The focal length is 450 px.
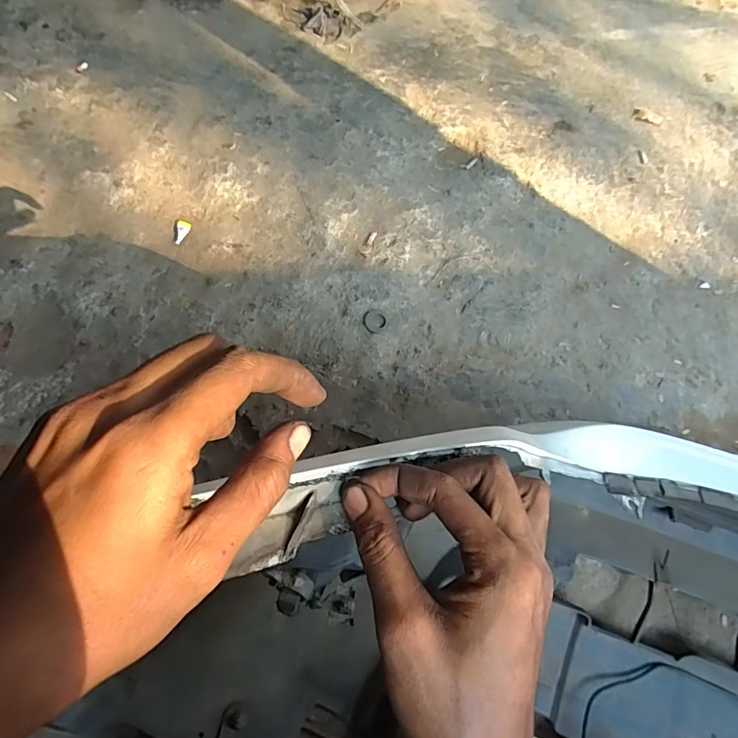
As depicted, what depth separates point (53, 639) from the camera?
0.410 ft

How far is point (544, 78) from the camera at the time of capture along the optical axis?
1.033m

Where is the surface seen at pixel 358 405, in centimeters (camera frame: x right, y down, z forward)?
(-1.7, 5.8, 71.2)

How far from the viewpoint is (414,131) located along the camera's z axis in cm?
97.1

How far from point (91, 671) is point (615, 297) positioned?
0.883 meters

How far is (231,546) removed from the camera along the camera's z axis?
0.158 m

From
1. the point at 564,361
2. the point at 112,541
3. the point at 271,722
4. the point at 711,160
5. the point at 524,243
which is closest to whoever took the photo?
the point at 112,541

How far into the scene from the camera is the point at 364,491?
0.745 feet

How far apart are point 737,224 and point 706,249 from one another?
0.105 m

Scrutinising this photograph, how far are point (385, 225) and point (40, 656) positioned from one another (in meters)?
0.845

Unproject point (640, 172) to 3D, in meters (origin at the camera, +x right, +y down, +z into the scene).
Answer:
(0.565, -0.410, 0.930)

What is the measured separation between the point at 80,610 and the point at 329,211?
84.6 cm

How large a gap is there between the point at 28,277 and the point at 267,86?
0.654m

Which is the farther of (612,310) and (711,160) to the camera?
(711,160)

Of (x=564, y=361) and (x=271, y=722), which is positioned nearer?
(x=271, y=722)

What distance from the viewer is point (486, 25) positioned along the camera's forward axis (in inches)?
43.77

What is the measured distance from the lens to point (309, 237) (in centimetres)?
85.8

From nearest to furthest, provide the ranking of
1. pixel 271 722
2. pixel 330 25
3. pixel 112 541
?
pixel 112 541 → pixel 271 722 → pixel 330 25

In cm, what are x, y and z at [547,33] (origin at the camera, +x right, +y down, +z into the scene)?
(43.9, -82.7, 109.9)

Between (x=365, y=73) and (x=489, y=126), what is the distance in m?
0.318

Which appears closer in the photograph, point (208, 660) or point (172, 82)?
point (208, 660)

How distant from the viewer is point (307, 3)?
1134 mm

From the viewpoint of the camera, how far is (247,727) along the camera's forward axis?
0.538 metres
